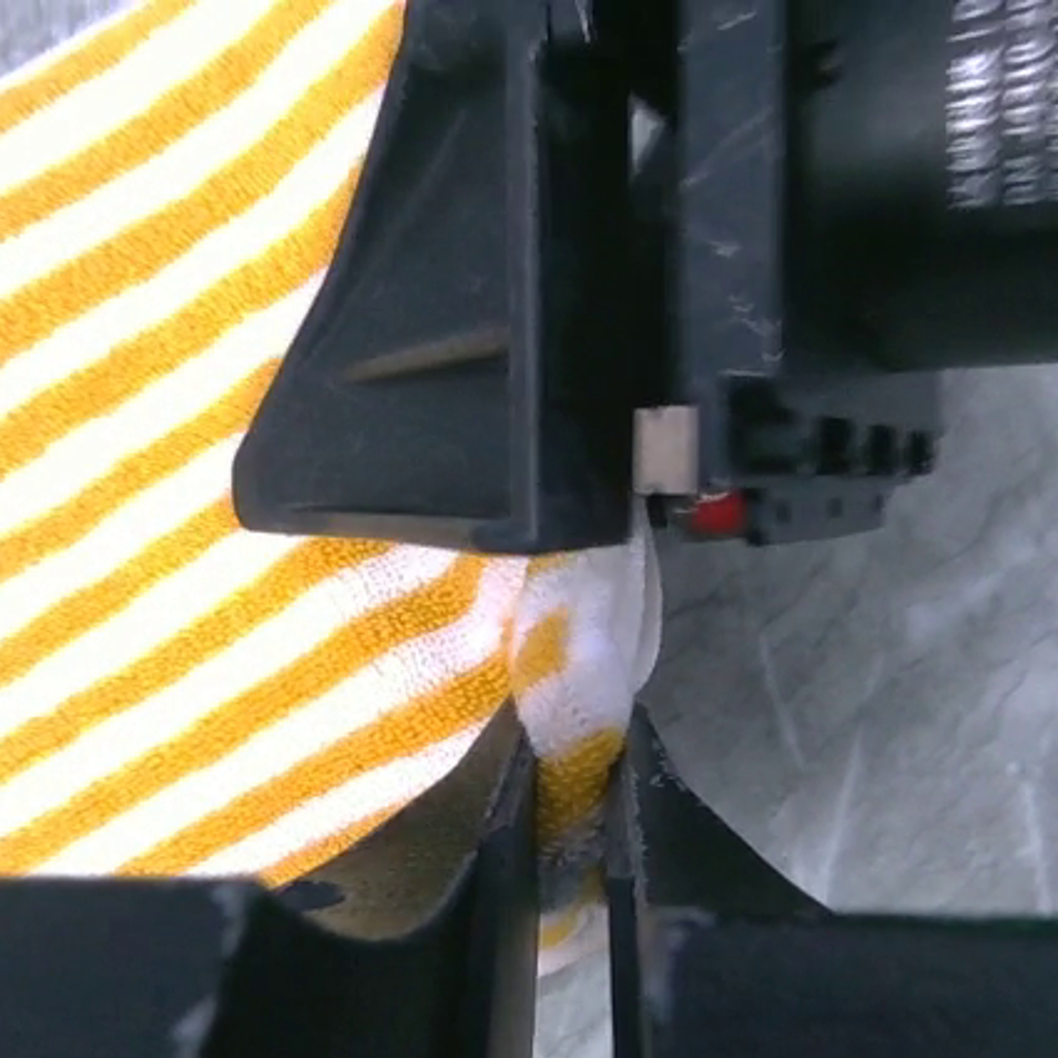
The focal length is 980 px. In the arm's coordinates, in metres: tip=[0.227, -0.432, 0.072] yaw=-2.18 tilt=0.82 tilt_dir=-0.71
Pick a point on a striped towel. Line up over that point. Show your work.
Striped towel: pixel (93, 678)
Where the gripper would land: (585, 719)
Error right in the picture ≈ -0.090 m
Error up in the picture ≈ 0.001 m
Picture right, in the arm's axes = (cos(yaw), sin(yaw)) = (cos(-2.18), sin(-2.18)) = (-0.572, -0.820)
Picture up, in the arm's axes = (-sin(yaw), cos(yaw)) = (0.820, -0.572)
Move = error right × picture right + error up × picture up = -0.090 × (-0.572, -0.820) + 0.001 × (0.820, -0.572) = (0.052, 0.073) m
New position = tip + move = (0.227, -0.432) + (0.052, 0.073) = (0.279, -0.359) m
Distance to move = √(0.052² + 0.073²) = 0.090 m
Lined up already (within 0.02 m)? 0.090 ≥ 0.02, so no
